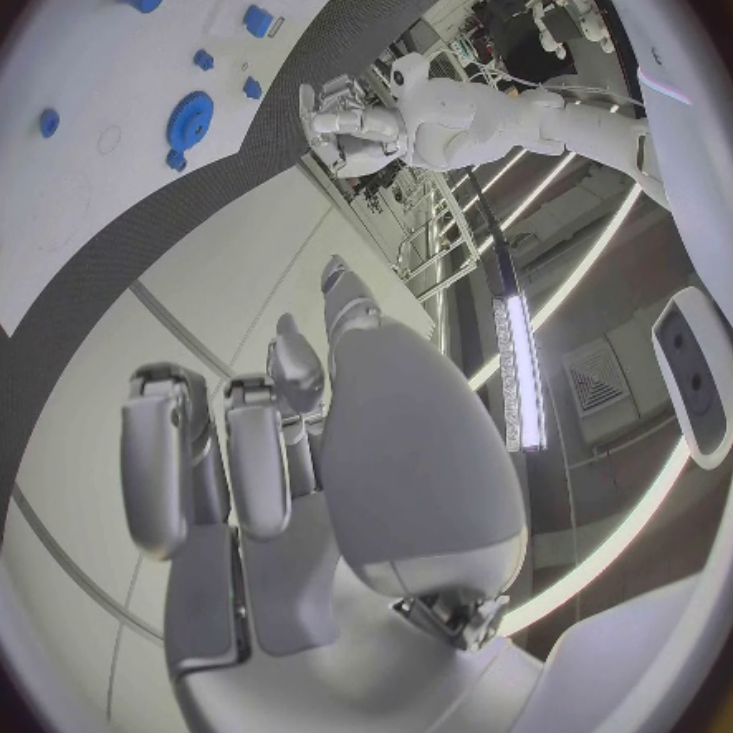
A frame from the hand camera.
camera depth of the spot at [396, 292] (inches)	53.5
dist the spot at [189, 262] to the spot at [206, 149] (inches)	29.6
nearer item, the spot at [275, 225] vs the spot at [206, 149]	spot at [206, 149]
